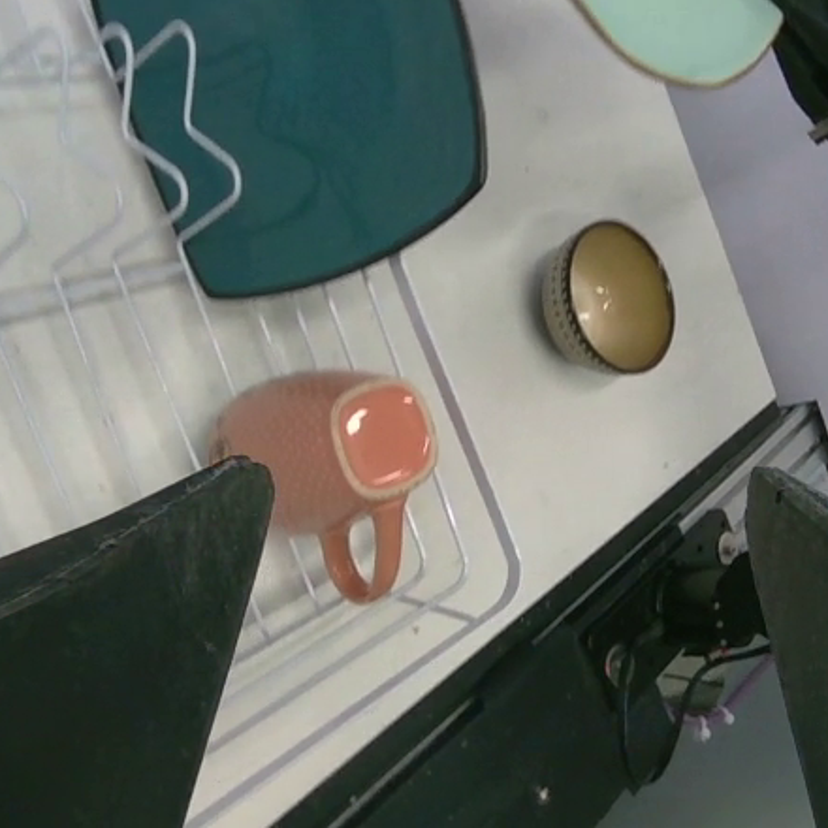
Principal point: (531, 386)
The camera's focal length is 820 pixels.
Question: Give the coordinates of the mug relative to where the fingertips meet when the gripper is closed, in cm, camera axes x right, y down, z forward.
Answer: [-7.6, 1.1, 18.1]

